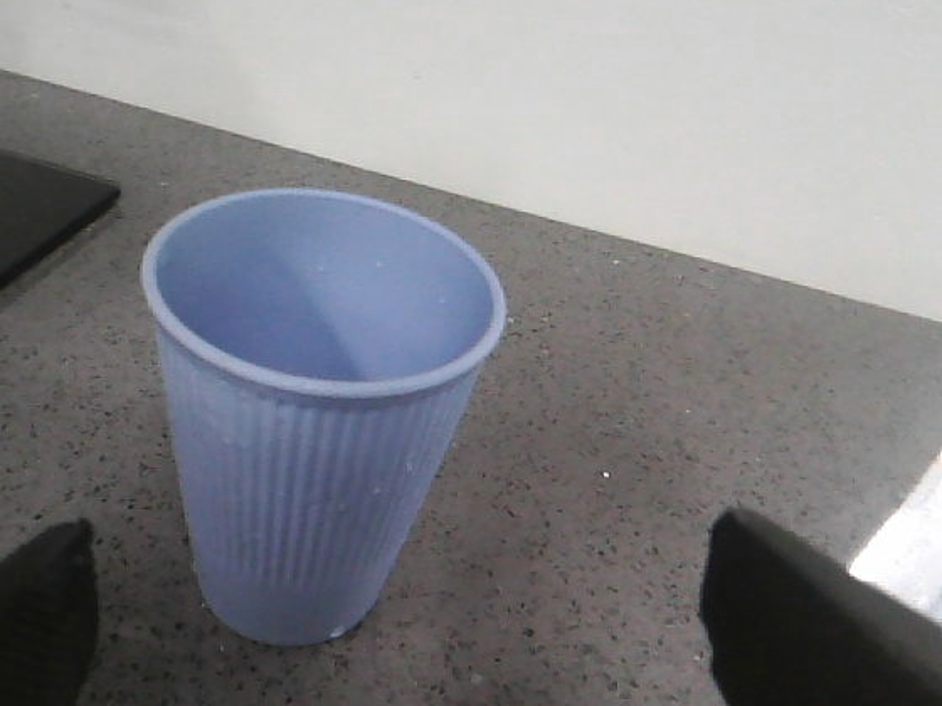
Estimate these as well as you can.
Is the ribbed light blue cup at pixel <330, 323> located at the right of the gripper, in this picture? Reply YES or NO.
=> NO.
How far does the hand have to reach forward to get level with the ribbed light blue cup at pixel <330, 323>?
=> Roughly 12.7 cm ahead of the tips.
